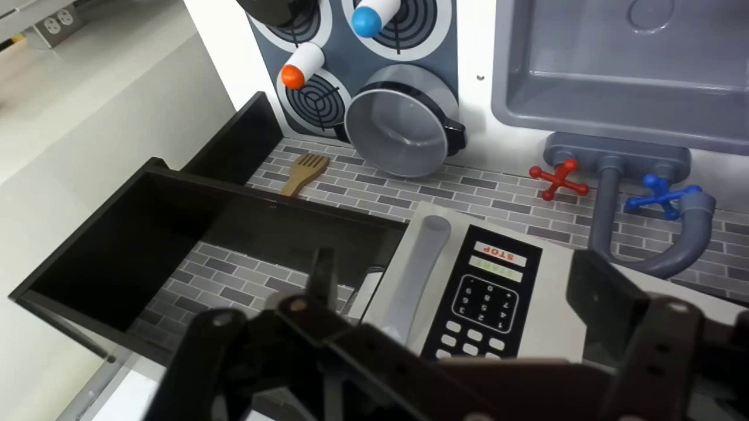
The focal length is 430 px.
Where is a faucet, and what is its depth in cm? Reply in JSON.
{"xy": [615, 158], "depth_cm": 42.8}
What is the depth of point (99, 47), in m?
0.904
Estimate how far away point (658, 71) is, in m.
0.438
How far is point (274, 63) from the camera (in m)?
0.563
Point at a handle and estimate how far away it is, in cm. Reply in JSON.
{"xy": [433, 234], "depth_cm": 28.3}
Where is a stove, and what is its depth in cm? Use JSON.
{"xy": [417, 40], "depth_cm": 45.1}
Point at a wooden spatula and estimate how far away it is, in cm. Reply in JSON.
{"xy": [311, 164], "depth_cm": 60.7}
